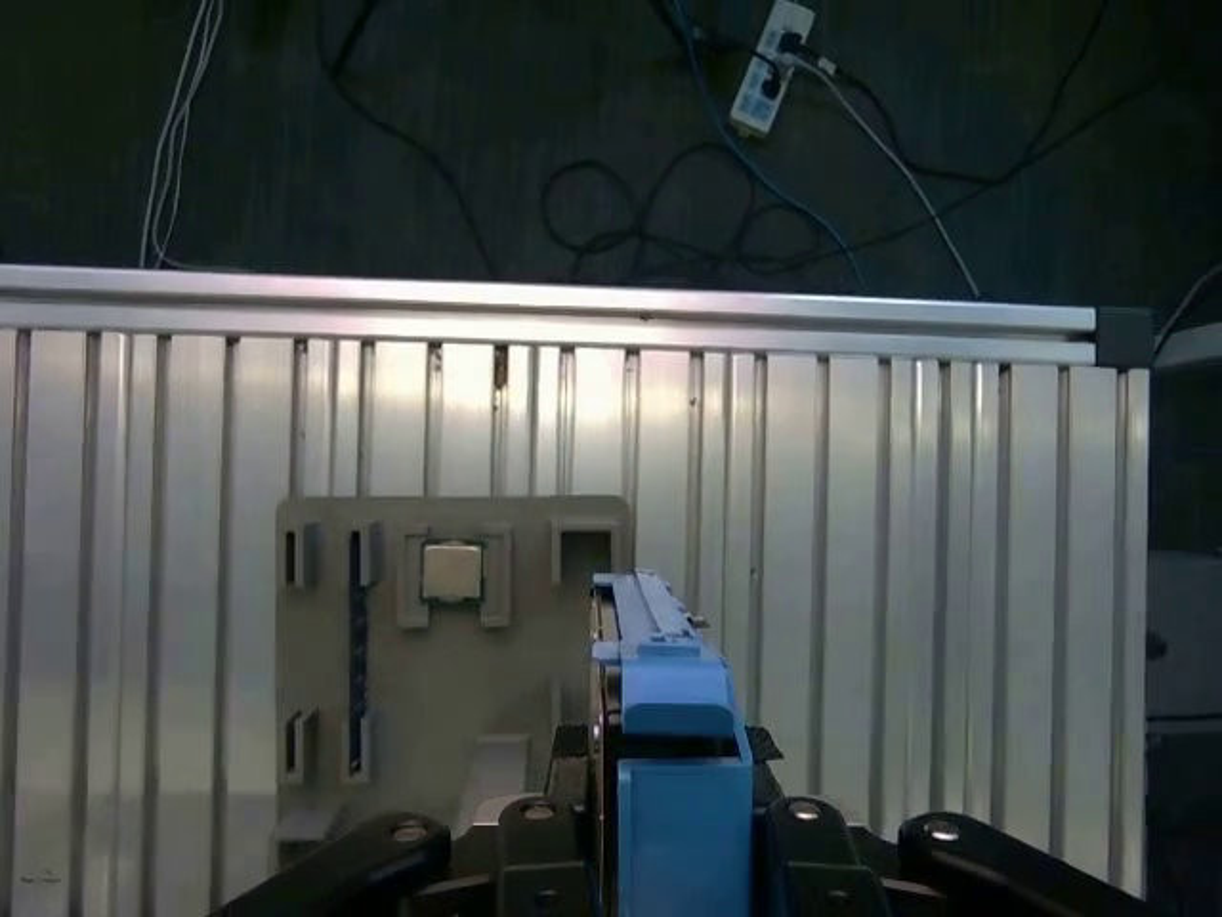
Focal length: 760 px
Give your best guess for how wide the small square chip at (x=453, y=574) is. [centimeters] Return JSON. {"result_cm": 3.4}
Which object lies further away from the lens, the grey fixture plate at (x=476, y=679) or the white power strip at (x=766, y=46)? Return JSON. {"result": "white power strip"}
